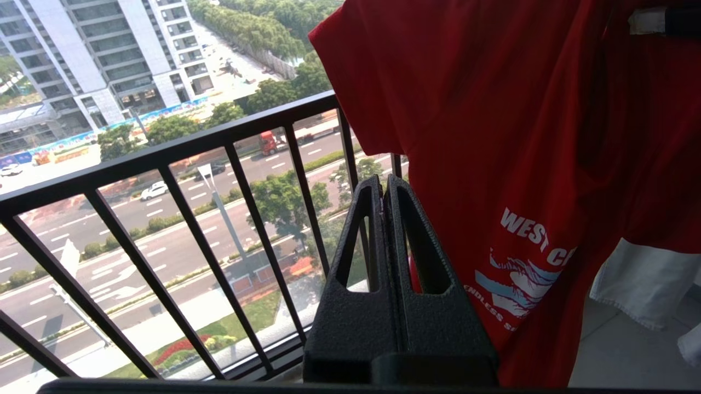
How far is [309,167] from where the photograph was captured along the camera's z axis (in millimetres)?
856

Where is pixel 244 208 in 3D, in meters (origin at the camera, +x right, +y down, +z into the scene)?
(-0.238, 0.014, 0.821)

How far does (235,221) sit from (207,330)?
311mm

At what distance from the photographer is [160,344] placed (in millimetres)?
867

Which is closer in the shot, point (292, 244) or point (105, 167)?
point (105, 167)

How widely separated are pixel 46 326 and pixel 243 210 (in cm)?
46.0

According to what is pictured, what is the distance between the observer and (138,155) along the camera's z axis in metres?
0.679

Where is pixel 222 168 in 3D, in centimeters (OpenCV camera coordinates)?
(-26.9, -7.2, 76.3)

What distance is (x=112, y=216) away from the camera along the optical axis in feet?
2.306

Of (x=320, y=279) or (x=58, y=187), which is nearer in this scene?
(x=58, y=187)

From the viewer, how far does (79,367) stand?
2.626ft

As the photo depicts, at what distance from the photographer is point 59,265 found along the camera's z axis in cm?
69.4

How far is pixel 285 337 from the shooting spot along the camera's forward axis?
40.68 inches

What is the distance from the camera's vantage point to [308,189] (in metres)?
0.863

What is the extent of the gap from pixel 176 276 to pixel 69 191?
0.910ft

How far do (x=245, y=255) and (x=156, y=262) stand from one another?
19.3 cm
